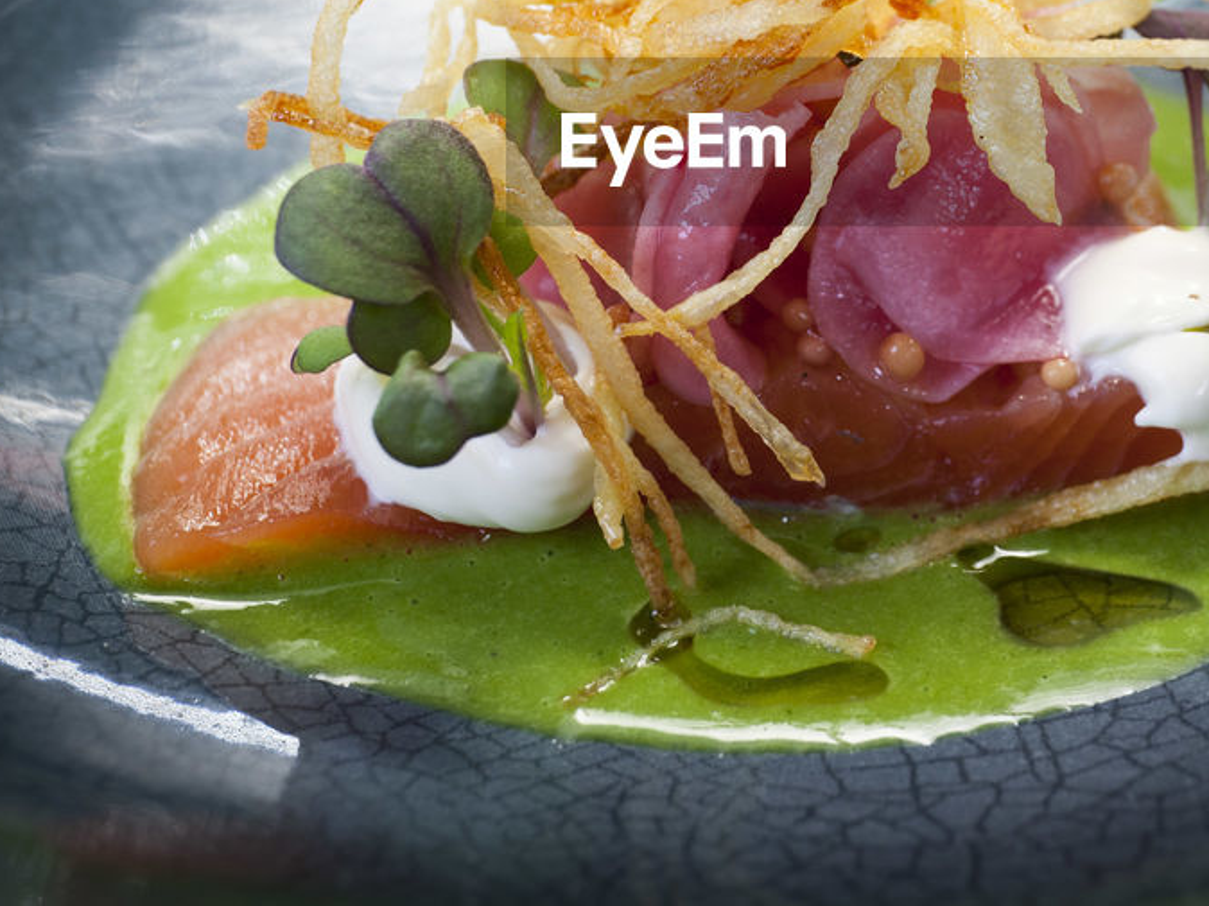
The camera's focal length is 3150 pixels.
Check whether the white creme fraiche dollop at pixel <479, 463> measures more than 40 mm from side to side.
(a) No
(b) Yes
a
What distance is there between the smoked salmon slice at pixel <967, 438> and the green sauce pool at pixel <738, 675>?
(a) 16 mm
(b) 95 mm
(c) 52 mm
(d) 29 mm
d
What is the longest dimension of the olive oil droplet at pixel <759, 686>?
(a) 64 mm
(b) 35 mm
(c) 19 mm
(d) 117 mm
c
